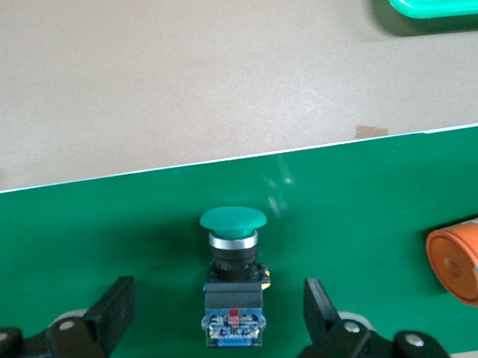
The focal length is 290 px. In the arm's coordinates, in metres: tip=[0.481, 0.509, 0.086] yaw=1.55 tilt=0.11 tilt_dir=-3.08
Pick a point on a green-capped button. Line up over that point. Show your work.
Green-capped button: at (231, 223)
Going straight down, the gripper lands at: (221, 285)
Error right in the picture ≈ 0.005 m
Error up in the picture ≈ 0.034 m
Picture right, in the arm's axes = (cos(yaw), sin(yaw)) = (cos(1.55), sin(1.55)) = (0.021, 1.000)
Picture up, in the arm's axes = (-sin(yaw), cos(yaw)) = (-1.000, 0.021)
Move = error right × picture right + error up × picture up = 0.005 × (0.021, 1.000) + 0.034 × (-1.000, 0.021) = (-0.034, 0.006) m
Target = tip + move = (0.481, 0.509) + (-0.034, 0.006) = (0.447, 0.515) m
Length of the move = √((-0.034)² + 0.006²) = 0.035 m
Lined up to begin with (within 0.02 m)? 0.035 ≥ 0.02, so no
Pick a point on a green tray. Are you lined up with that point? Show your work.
Green tray: at (430, 11)
Going straight down, the gripper lands at: (221, 285)
Error right in the picture ≈ 0.162 m
Error up in the picture ≈ 0.191 m
Picture right, in the arm's axes = (cos(yaw), sin(yaw)) = (cos(1.55), sin(1.55)) = (0.021, 1.000)
Picture up, in the arm's axes = (-sin(yaw), cos(yaw)) = (-1.000, 0.021)
Move = error right × picture right + error up × picture up = 0.162 × (0.021, 1.000) + 0.191 × (-1.000, 0.021) = (-0.188, 0.166) m
Target = tip + move = (0.481, 0.509) + (-0.188, 0.166) = (0.293, 0.675) m
Length of the move = √((-0.188)² + 0.166²) = 0.251 m
Lined up (within 0.02 m)? 0.251 ≥ 0.02, so no
